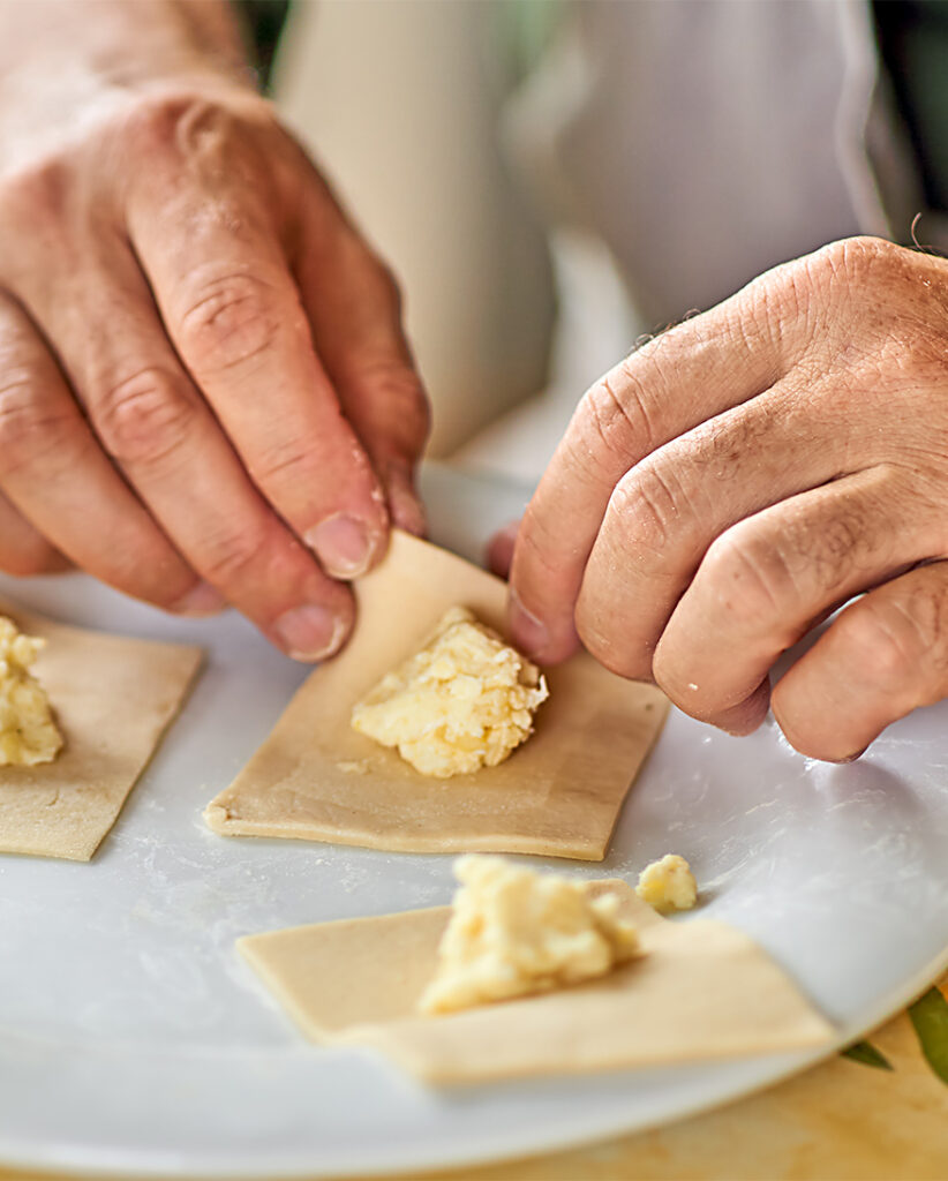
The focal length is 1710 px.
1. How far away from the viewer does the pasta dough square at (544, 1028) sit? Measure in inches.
10.7
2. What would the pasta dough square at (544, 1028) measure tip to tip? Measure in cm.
9.4
